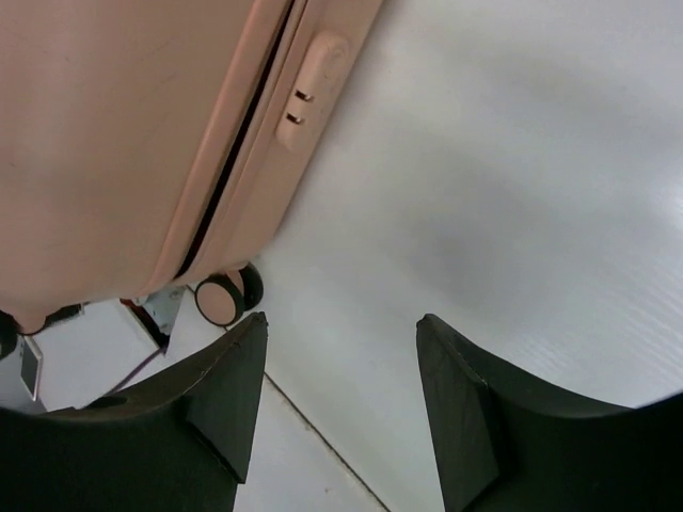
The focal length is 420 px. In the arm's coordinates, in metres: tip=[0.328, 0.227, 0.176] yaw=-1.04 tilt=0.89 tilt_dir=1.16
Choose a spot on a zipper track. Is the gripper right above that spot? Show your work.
Zipper track: at (221, 184)
Where the gripper would land: (498, 252)
Offset right in the picture ~ -0.161 m
Offset up in the picture ~ 0.049 m
Picture right, in the arm's axes = (cos(yaw), sin(yaw)) = (cos(-1.04), sin(-1.04)) = (0.506, -0.862)
Picture up, in the arm's axes = (-sin(yaw), cos(yaw)) = (0.862, 0.506)
Move = offset right * picture right + offset up * picture up = -0.161 * (0.506, -0.862) + 0.049 * (0.862, 0.506) = (-0.039, 0.164) m
New position = tip + move = (0.328, 0.227) + (-0.039, 0.164) = (0.289, 0.391) m
Length of the move = sqrt((-0.039)**2 + 0.164**2) = 0.169 m
Lined up (within 0.02 m)? 0.169 >= 0.02, so no
